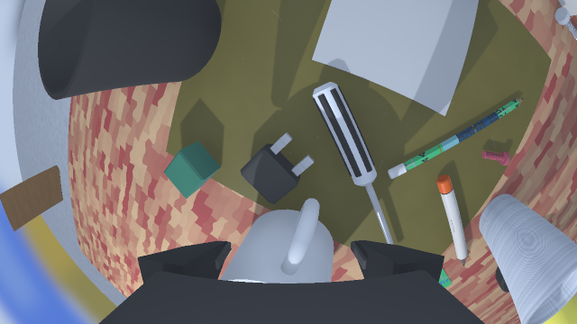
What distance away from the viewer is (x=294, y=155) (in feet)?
0.56

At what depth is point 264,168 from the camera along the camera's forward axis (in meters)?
0.16

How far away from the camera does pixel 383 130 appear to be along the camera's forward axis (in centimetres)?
15.1

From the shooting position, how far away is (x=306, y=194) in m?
0.18

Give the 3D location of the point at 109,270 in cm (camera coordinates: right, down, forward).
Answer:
(-40.8, 24.8, 35.9)

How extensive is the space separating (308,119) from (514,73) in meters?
0.18

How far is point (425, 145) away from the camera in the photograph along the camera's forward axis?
0.15 meters

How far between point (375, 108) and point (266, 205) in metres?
0.12

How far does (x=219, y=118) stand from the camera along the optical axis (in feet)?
0.57

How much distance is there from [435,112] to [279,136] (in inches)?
4.64

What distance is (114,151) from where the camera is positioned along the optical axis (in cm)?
21.8

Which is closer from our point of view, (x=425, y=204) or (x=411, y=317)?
(x=411, y=317)

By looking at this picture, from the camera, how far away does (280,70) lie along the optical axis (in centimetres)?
15.2

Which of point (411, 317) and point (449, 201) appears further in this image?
point (449, 201)

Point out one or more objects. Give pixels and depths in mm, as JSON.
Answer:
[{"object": "tile", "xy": [400, 44], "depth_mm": 125}, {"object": "mug", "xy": [274, 247], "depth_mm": 144}, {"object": "block", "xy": [191, 168], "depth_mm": 160}, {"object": "marker", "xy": [453, 216], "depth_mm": 148}, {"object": "bolt", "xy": [500, 157], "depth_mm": 125}, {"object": "charger", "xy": [274, 171], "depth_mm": 155}]

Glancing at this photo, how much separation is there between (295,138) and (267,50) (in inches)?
2.68

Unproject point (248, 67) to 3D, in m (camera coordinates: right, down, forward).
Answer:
(-0.030, -0.070, 0.156)

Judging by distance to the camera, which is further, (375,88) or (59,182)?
(59,182)
